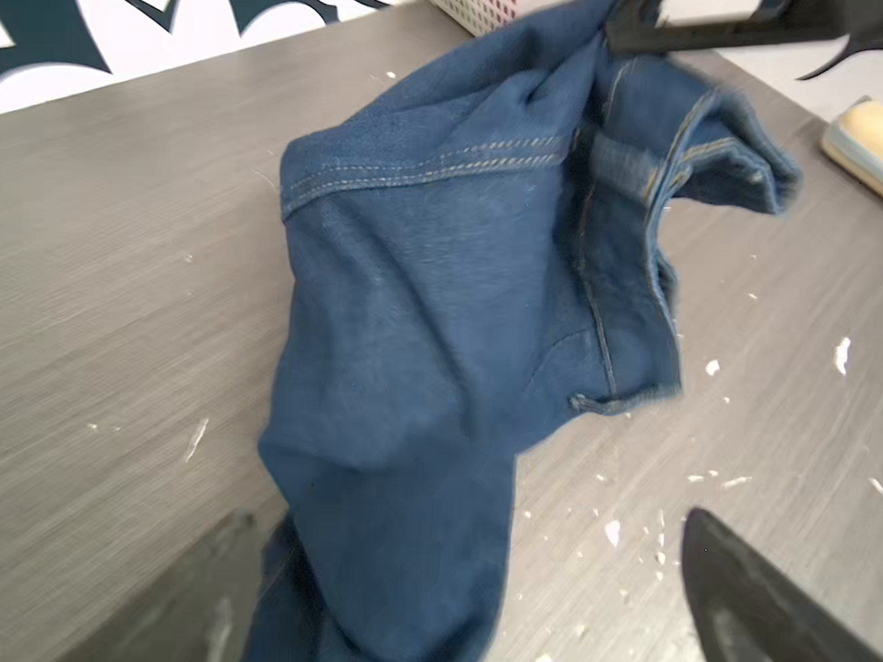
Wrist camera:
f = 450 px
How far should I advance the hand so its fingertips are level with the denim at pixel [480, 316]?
About 10.4 centimetres.
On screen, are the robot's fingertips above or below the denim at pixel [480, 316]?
Below.
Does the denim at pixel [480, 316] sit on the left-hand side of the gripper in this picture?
No.
